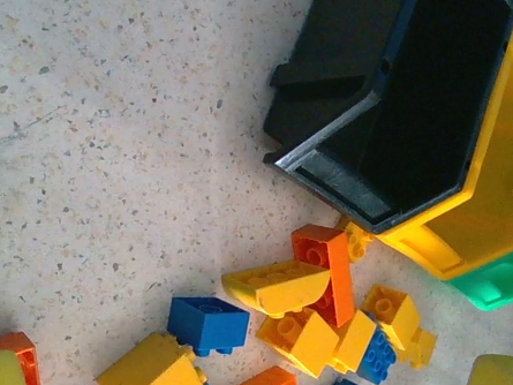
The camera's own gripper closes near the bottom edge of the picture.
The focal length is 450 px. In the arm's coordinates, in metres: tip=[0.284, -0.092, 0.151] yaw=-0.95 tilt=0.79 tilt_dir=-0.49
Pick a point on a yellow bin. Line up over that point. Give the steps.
Yellow bin: pixel (474, 228)
Going straight down, the gripper lands at: (31, 251)
Offset right in the picture: about 0.328 m
Offset up in the picture: about -0.022 m (measured parallel to the ground, though from here the point appears above the landing spot)
Picture right, in the arm's axes = (cos(yaw), sin(yaw)) = (cos(-0.95), sin(-0.95)) = (0.582, -0.813)
Picture up, in the arm's axes = (-sin(yaw), cos(yaw)) = (0.813, 0.582)
Move = offset right * picture right + offset up * picture up = 0.328 * (0.582, -0.813) + (-0.022) * (0.813, 0.582) = (0.173, -0.279) m
Target = tip + move = (0.284, -0.092) + (0.173, -0.279) = (0.457, -0.371) m
Length of the move = sqrt(0.173^2 + (-0.279)^2) = 0.328 m
Lined up before moving (within 0.02 m)? 0.328 >= 0.02, so no
